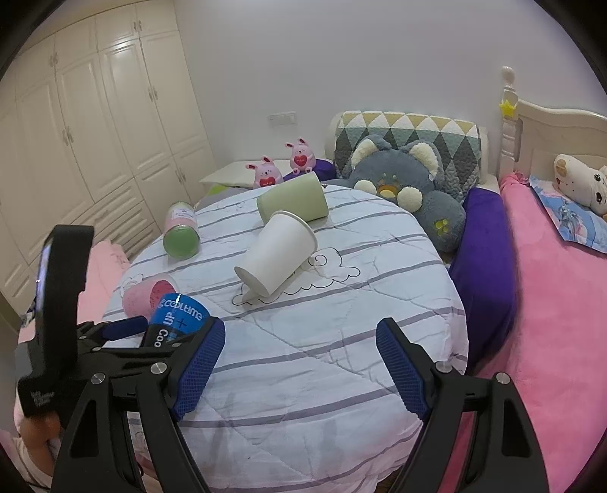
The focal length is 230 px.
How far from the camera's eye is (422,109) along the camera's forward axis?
80.2cm

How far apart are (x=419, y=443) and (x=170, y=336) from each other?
20.7cm

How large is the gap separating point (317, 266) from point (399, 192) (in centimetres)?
61.3

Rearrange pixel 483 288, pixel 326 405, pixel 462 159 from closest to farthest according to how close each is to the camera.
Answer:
pixel 326 405, pixel 483 288, pixel 462 159

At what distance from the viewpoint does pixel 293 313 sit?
0.247m

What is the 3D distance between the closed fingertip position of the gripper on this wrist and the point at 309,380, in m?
0.089

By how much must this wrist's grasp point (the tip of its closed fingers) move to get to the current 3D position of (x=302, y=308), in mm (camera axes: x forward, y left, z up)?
(121, -2, -17)

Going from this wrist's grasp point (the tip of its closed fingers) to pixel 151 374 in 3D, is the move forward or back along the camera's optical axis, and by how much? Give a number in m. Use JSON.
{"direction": "back", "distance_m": 0.062}

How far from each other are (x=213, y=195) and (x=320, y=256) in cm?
123.0

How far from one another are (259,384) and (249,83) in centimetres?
170.0

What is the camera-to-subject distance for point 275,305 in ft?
0.854

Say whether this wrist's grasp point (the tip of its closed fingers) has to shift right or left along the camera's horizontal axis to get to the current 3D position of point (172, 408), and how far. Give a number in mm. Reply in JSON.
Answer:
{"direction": "left", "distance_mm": 43}

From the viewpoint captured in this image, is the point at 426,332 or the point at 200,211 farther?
the point at 200,211

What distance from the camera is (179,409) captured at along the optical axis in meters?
0.061

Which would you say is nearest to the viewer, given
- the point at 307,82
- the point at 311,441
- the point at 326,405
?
the point at 311,441

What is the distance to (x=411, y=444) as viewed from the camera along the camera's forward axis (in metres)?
0.131

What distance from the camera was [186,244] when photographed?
36.0 cm

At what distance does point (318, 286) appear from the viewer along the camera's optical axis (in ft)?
0.889

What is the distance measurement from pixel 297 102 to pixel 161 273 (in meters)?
1.275

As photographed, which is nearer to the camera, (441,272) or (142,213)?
(441,272)

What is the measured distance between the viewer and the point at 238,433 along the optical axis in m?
0.152

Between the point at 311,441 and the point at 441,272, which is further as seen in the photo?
the point at 441,272

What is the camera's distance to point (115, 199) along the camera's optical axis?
4.472ft

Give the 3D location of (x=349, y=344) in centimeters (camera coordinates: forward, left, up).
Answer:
(20.5, -4.6, -7.9)

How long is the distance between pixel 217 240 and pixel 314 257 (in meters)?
0.190

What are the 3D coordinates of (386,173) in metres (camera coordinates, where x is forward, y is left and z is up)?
(0.780, -0.321, 0.314)

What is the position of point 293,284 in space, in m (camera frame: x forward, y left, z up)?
(0.281, 0.007, -0.030)
